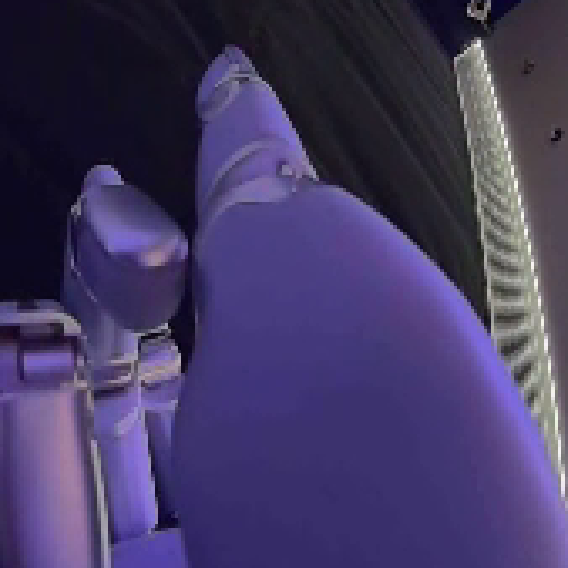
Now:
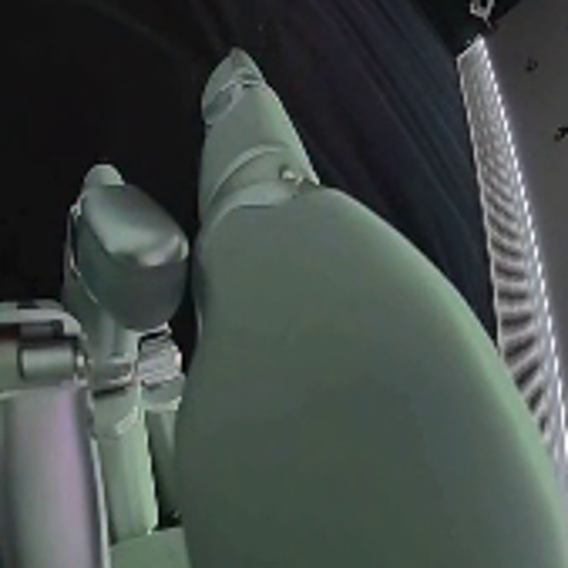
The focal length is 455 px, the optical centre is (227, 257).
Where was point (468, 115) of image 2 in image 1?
[465, 119]
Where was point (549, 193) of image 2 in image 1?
[543, 196]
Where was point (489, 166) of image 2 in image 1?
[484, 171]
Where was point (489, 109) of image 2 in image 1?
[485, 113]
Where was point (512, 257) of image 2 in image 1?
[506, 259]
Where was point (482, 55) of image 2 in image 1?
[478, 57]
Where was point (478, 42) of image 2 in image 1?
[475, 44]
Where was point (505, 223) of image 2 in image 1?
[500, 225]
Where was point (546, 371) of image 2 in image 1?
[539, 372]
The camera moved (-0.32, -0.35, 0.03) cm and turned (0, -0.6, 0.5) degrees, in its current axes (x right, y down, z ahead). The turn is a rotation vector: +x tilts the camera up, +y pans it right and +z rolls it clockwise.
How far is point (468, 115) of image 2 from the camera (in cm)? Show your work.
In image 1: (465, 119)
Lens distortion: too large to triangulate
Estimated depth ≈ 241.8 cm
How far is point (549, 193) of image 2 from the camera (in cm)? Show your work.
In image 1: (543, 196)
Lens distortion: too large to triangulate
Estimated depth ≈ 174.5 cm
